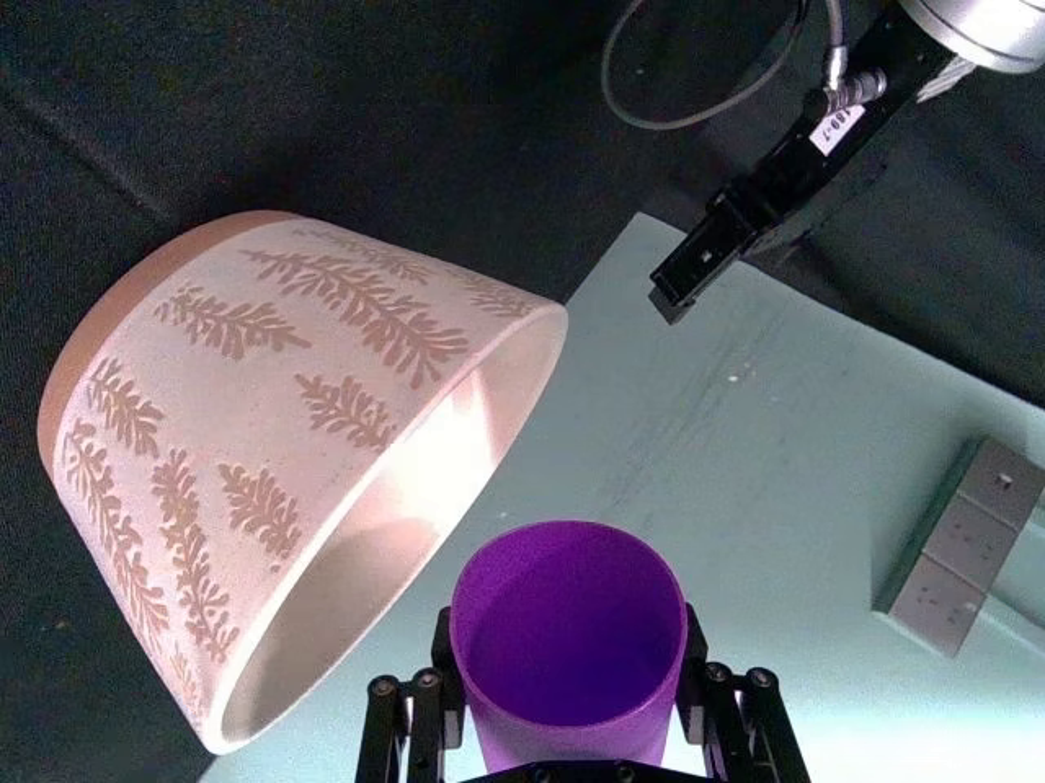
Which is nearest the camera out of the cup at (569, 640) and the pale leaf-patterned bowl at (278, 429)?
the pale leaf-patterned bowl

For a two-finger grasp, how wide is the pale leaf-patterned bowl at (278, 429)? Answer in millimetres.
97 mm

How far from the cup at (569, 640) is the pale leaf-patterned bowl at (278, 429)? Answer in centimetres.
9.7 cm

